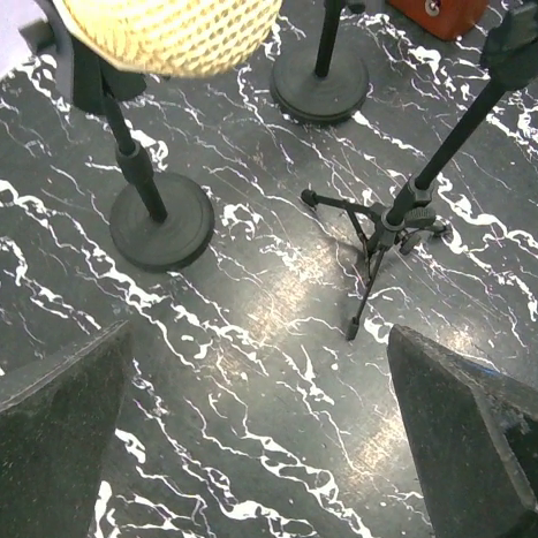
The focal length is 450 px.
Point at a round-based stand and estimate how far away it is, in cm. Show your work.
Pixel: (165, 247)
Opposite edges: (114, 242), (211, 205)
Size in the image = sqrt((211 - 114)^2 + (242 - 205)^2) = 104 px
Physical size ≈ 10.8 cm
Depth = focal length * physical size / size in the image = 450 * 10.8 / 104 = 46.7 cm
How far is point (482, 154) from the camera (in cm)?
51.7
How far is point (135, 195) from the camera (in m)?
0.482
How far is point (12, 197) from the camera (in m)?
0.489
